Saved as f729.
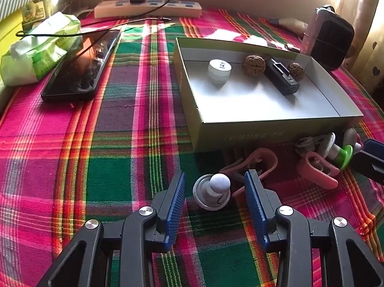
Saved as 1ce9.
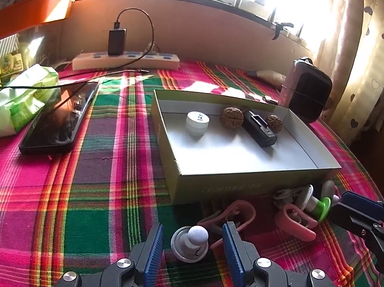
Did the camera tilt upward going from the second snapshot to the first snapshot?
No.
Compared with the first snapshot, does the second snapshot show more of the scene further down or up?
Up.
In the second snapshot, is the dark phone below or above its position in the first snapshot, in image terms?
Below.
